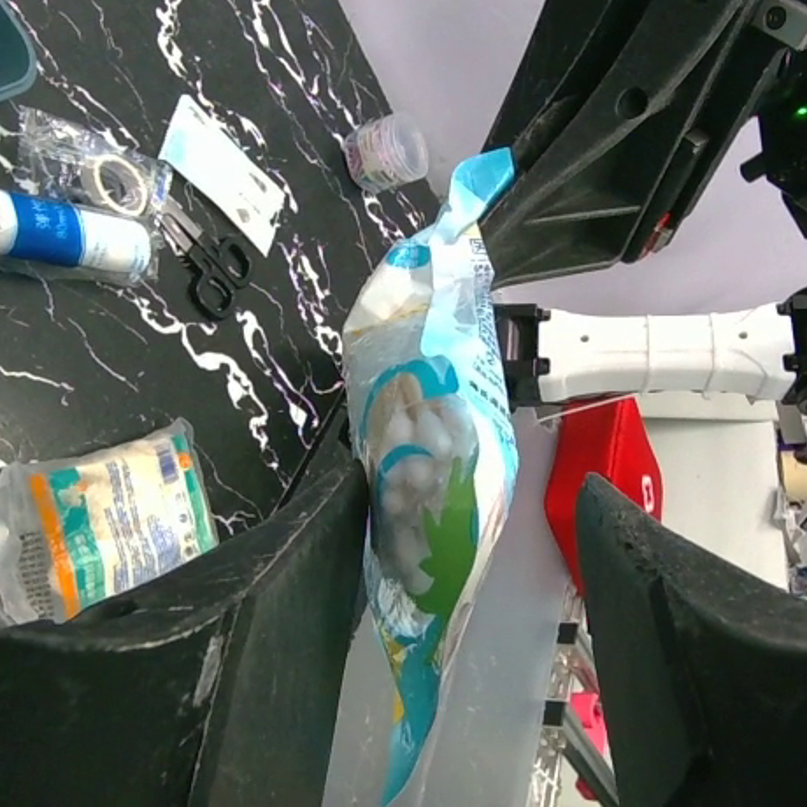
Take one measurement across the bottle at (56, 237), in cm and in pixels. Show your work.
Real span ~ 2.9 cm
Edge pixels: (53, 263), (62, 204)
Span in the image = sqrt((62 - 53)**2 + (263 - 204)**2) = 60 px
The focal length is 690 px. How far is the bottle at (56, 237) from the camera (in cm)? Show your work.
Distance from the camera = focal length * real span / span in the image = 690 * 2.9 / 60 = 33.4 cm
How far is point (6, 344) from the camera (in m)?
0.33
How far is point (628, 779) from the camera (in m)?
0.09
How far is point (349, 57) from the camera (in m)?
0.64
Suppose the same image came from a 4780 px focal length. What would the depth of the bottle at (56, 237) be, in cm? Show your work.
Distance from the camera = focal length * real span / span in the image = 4780 * 2.9 / 60 = 231.0 cm
